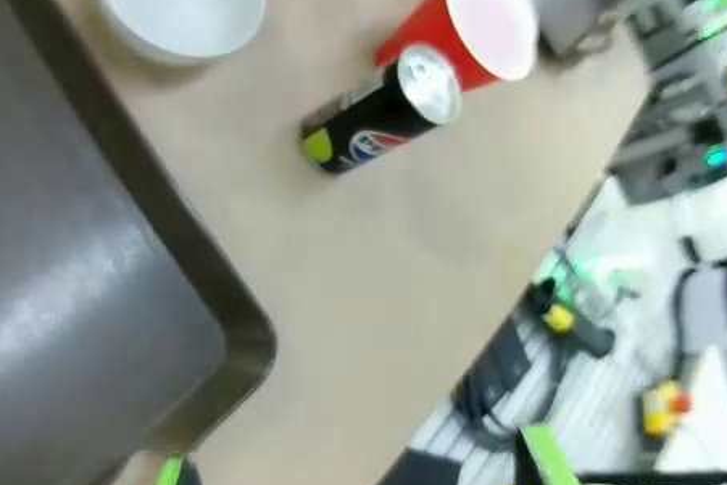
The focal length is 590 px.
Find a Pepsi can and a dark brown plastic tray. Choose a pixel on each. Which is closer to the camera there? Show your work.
Pepsi can: pixel (415, 95), depth ≈ 33.5 cm
Dark brown plastic tray: pixel (31, 308), depth ≈ 28.8 cm
Compare the depths: 28.8 < 33.5
Closer to the camera: dark brown plastic tray
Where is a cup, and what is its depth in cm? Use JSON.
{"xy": [479, 18], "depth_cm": 40.8}
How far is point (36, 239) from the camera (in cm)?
29.8
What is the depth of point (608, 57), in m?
0.791
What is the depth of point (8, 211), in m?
0.291
